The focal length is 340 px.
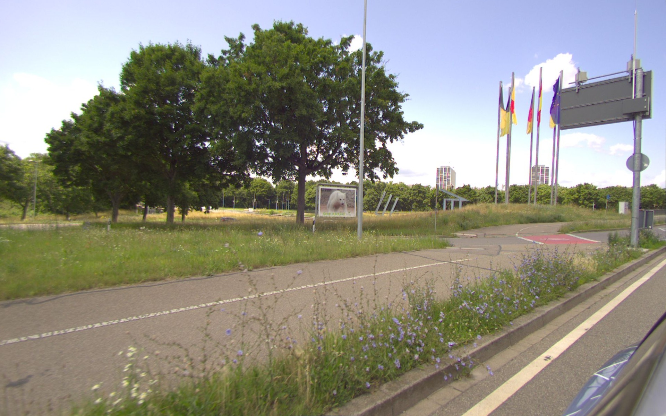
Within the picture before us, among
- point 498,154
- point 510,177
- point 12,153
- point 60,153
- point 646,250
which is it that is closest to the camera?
point 646,250

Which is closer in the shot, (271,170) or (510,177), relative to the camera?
(271,170)

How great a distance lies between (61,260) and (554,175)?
60.1 meters

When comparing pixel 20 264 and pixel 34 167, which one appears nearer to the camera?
pixel 20 264

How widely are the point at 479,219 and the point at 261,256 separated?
22.3m

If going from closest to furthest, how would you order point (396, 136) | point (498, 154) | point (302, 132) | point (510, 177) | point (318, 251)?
point (318, 251), point (302, 132), point (396, 136), point (510, 177), point (498, 154)

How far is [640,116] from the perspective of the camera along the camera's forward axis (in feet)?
37.1

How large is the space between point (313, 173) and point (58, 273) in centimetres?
2431

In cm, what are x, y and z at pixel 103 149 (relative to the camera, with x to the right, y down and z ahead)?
(-1536, -358, 2352)

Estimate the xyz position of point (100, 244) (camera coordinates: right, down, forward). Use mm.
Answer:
(-5800, 999, 8743)

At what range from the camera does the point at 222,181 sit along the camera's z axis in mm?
31024

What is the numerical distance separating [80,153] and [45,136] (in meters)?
2.74

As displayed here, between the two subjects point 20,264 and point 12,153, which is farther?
point 12,153

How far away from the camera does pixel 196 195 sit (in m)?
57.0

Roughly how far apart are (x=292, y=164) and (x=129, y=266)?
1737 cm

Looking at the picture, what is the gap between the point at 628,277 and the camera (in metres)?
7.27

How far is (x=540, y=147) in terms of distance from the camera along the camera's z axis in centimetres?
4786

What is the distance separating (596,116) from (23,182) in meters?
84.7

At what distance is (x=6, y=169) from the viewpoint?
170 feet

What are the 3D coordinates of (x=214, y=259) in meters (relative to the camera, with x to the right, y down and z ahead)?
(-2.10, 0.97, 6.33)

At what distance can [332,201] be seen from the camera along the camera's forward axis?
6010 cm

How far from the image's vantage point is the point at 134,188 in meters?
36.1

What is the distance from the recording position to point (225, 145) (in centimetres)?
2295
